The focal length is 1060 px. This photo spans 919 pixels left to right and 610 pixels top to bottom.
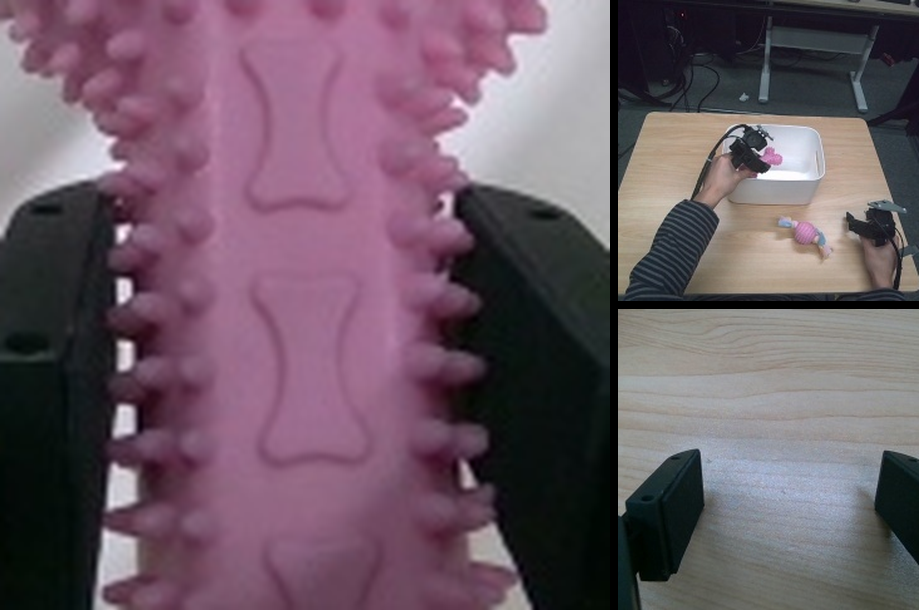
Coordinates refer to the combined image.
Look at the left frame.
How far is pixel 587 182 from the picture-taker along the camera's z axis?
9.40 inches

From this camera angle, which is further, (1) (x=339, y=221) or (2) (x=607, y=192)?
(2) (x=607, y=192)

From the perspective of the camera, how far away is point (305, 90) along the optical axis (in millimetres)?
90

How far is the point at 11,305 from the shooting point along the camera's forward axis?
77mm

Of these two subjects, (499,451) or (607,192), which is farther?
(607,192)

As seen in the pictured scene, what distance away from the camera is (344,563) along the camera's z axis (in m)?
0.080

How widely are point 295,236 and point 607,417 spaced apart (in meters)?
0.028

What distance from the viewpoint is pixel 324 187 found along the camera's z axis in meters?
0.088

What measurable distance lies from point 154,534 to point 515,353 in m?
0.031

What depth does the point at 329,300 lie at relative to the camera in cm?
8.6

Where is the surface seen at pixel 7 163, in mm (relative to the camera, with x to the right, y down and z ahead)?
(-65, -31, 223)

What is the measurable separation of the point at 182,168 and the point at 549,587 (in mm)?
43

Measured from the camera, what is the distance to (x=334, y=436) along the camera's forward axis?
0.083m

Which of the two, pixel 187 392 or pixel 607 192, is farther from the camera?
pixel 607 192

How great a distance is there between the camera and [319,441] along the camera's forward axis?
3.25 inches

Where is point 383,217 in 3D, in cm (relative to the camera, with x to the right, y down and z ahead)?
(0.6, -0.7, 9.0)

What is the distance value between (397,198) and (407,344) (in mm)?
13

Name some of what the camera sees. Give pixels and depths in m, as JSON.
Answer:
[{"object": "pink bone-shaped chew toy", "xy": [295, 358], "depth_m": 0.084}]
